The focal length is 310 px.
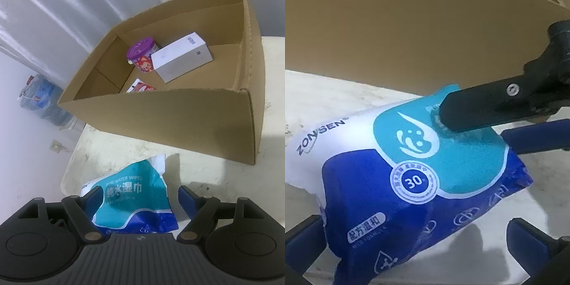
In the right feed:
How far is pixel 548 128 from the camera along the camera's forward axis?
16.1 centimetres

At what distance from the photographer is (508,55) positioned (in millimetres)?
202

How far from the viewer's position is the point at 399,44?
0.20 metres

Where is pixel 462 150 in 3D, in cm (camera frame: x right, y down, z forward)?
(1.5, 0.3, 13.3)

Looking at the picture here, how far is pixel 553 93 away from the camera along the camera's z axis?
10.3cm

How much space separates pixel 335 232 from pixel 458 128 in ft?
0.22

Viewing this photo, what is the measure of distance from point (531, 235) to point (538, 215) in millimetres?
102

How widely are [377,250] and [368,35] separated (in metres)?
0.14

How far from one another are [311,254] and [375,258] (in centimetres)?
2.6

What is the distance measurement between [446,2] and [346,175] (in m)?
0.12

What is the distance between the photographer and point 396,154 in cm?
12.3

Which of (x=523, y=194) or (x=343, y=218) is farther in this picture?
(x=523, y=194)

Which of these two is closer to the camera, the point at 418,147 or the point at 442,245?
the point at 418,147

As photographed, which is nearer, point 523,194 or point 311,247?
point 311,247

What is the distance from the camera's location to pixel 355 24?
189 mm

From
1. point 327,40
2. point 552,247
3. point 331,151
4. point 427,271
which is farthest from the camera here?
point 327,40

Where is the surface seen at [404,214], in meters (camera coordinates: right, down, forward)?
(-0.009, 0.027, 0.116)

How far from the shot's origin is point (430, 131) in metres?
0.13

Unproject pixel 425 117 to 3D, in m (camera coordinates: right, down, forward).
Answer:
(-0.001, -0.011, 0.136)

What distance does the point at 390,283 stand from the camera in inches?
5.91

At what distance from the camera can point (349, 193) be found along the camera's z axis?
0.11 metres

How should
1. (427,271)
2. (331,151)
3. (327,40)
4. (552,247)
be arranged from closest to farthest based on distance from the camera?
(552,247)
(331,151)
(427,271)
(327,40)

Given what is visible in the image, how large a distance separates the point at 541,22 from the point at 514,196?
118 mm
